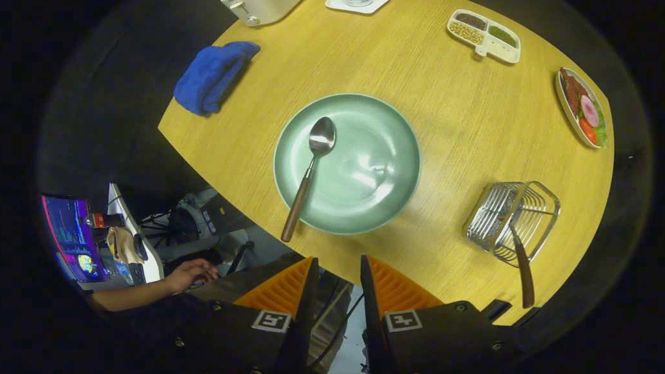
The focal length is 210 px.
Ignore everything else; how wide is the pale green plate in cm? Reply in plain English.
The real-world width of the pale green plate is close to 20.5 cm.
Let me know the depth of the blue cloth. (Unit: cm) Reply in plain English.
The estimated depth of the blue cloth from the camera is 28.7 cm.
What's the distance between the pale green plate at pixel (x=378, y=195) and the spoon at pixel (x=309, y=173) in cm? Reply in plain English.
The real-world distance between the pale green plate and the spoon is approximately 10.2 cm.
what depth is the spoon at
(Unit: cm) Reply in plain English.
The distance from the camera to the spoon comes out to 29.0 cm.
